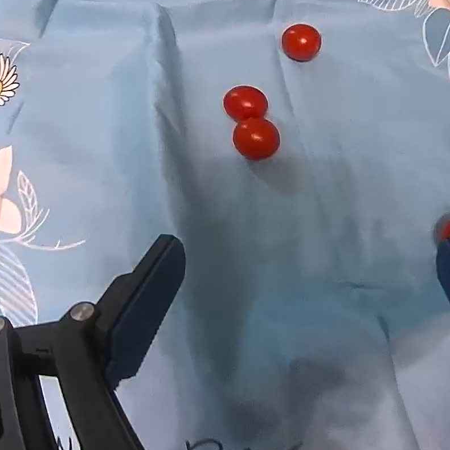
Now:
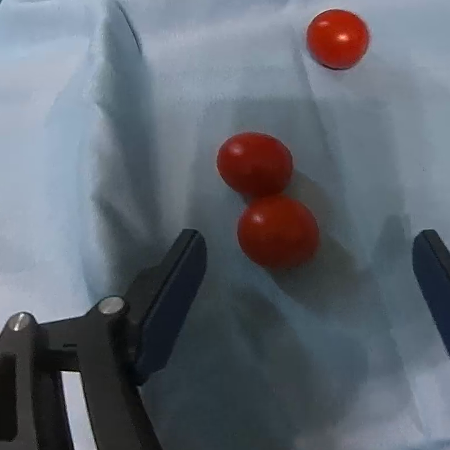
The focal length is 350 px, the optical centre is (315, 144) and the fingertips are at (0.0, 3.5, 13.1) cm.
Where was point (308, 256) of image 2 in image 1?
[273, 151]
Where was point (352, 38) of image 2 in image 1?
[310, 42]
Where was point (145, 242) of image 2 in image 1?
[179, 141]
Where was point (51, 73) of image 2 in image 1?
[113, 48]
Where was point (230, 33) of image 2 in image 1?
[233, 36]
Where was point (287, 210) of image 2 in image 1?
[262, 125]
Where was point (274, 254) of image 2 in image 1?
[253, 147]
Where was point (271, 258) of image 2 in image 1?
[251, 148]
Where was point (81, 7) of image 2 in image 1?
[138, 7]
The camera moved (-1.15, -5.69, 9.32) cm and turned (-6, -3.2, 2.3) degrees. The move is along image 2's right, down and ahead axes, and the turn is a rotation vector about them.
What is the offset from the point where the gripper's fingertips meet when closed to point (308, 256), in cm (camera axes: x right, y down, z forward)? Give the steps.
Match in image 1: (273, 151)
Lens distortion: small
Corrected for the turn = (273, 151) rotated by (6, 3.2, -2.3) degrees = (292, 116)
Parallax in y = 116 - 256 = -140 px
Pixels from centre = 116 - 144 = -28 px
Depth = (focal length * move down - pixels from centre * move ahead) / parallax = (350 * (-5.69) - (-28) * 9.32) / (-140) = (-1991.5 - (-260.96)) / (-140) = -1730.54 / (-140) = 12.4 cm
Right of the camera = (x - centre x) * depth / focal length = (308 - 315) * 12.4 / 350 = -0.2 cm
Down from the camera = (y - centre y) * depth / focal length = (256 - 144) * 12.4 / 350 = 4.0 cm
Offset = (right, down, depth) - fingertips = (-0.2, 4.0, 12.4) - (0.0, 3.5, 13.1) = (-0.2, 0.5, -0.7) cm
Would the fingertips close on that exact spot? yes
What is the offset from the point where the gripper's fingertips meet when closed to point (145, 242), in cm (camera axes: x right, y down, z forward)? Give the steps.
Match in image 1: (179, 141)
Lens distortion: too large to triangulate
Depth ~ 11.3 cm
Right of the camera ~ -6.2 cm
Down from the camera ~ 3.6 cm
Offset = (right, down, depth) - fingertips = (-6.2, 3.6, 11.3) - (0.0, 3.5, 13.1) = (-6.2, 0.1, -1.8) cm
Would the fingertips close on that exact spot? no
